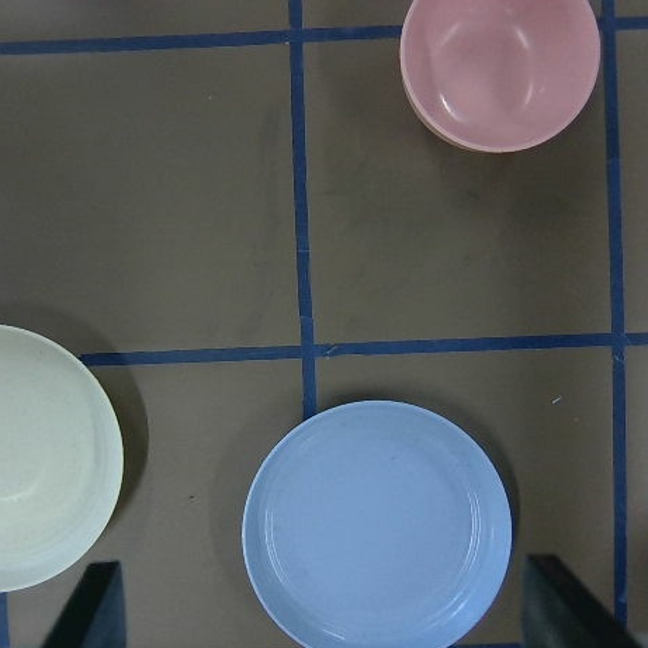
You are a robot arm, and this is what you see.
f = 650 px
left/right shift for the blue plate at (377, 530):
Right by 70 millimetres.
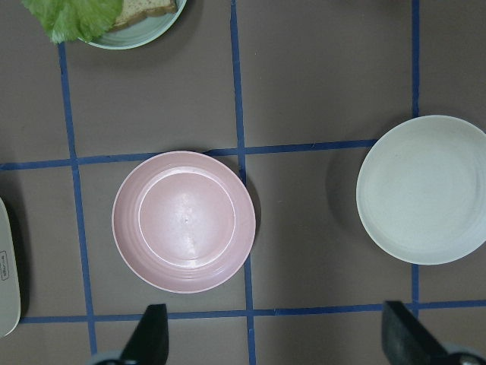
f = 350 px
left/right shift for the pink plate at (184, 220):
Left by 103 millimetres.
